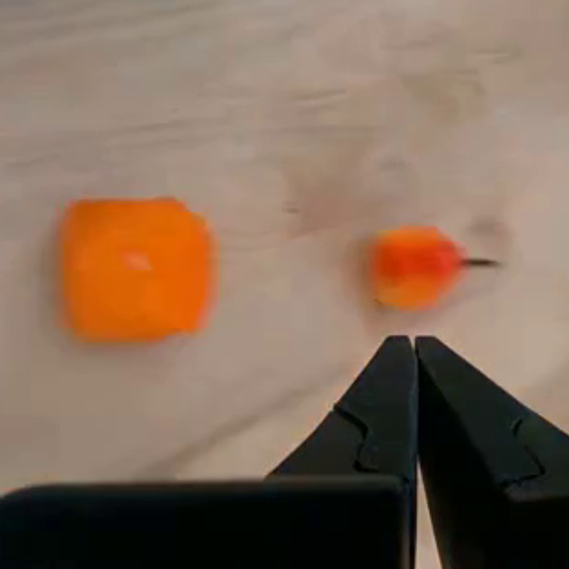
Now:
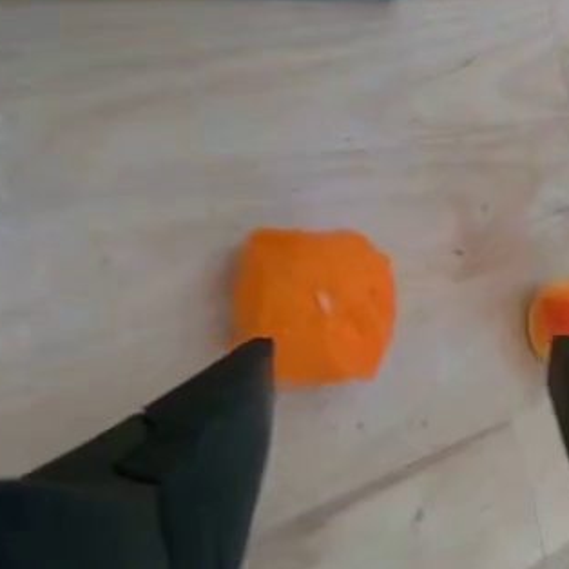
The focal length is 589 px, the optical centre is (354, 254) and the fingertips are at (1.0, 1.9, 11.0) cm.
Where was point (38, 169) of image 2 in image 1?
out of view
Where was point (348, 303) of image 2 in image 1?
[164, 264]
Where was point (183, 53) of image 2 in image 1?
out of view
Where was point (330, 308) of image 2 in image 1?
[146, 271]
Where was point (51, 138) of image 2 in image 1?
out of view
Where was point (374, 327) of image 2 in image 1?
[192, 284]
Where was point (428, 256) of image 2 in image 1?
[262, 216]
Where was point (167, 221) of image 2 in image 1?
out of view
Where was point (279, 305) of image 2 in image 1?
[94, 271]
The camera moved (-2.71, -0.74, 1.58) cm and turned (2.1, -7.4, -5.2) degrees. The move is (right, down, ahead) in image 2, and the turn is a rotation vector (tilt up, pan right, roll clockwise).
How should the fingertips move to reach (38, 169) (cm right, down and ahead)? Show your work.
Same point in image 1: out of view, so can't triangulate
Depth ≈ 13.5 cm
Right of the camera = (x - centre x) * depth / focal length = (38 - 354) * 13.5 / 589 = -7.2 cm
Down from the camera = (y - centre y) * depth / focal length = (169 - 254) * 13.5 / 589 = -1.9 cm
Offset = (right, down, depth) - fingertips = (-7.2, -1.9, 13.5) - (1.0, 1.9, 11.0) = (-8.2, -3.8, 2.5) cm
Is that point where the fingertips would close? no
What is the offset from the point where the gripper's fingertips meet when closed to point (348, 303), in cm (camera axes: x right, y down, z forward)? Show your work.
Same point in image 1: (164, 264)
Lens distortion: small
Corrected for the turn = (164, 264) rotated by (-2.1, 7.4, 5.2) degrees = (244, 272)
Disparity in x = 244 - 348 = -104 px
Pixels from centre = 244 - 354 = -110 px
Depth = (focal length * move right - pixels from centre * move ahead) / disparity = (589 * (-2.71) - (-110) * 1.58) / (-104) = (-1596.19 - (-173.8)) / (-104) = -1422.39 / (-104) = 13.7 cm
Right of the camera = (x - centre x) * depth / focal length = (348 - 354) * 13.7 / 589 = -0.1 cm
Down from the camera = (y - centre y) * depth / focal length = (303 - 254) * 13.7 / 589 = 1.1 cm
Offset = (right, down, depth) - fingertips = (-0.1, 1.1, 13.7) - (1.0, 1.9, 11.0) = (-1.1, -0.8, 2.7) cm
Is that point where the fingertips would close? no
